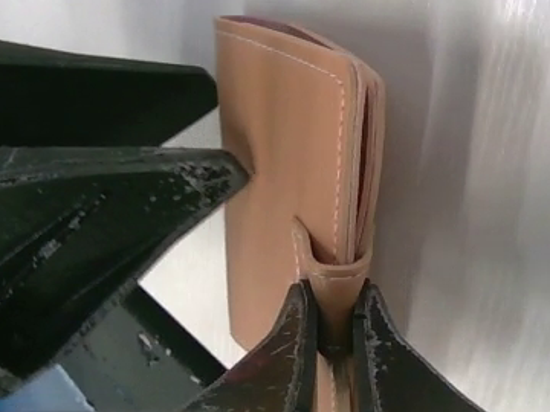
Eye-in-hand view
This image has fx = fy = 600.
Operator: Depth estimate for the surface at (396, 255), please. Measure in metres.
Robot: 0.158 metres.
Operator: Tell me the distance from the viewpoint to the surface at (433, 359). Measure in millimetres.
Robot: 159 millimetres.
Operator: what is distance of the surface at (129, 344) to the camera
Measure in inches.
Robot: 13.1 inches.
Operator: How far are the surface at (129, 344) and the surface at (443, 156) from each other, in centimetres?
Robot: 24.3 centimetres.
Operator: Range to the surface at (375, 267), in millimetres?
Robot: 166 millimetres.
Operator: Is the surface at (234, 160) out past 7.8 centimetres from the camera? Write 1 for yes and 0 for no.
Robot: 1
